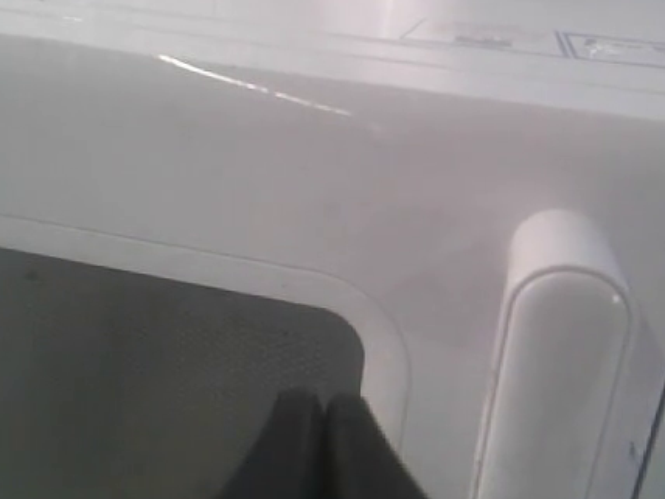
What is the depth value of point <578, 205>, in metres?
0.145
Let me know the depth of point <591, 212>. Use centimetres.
14.5
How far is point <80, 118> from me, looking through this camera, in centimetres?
16.1
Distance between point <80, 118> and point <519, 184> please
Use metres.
0.091
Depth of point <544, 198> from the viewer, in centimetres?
14.6
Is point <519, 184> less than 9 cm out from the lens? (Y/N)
N
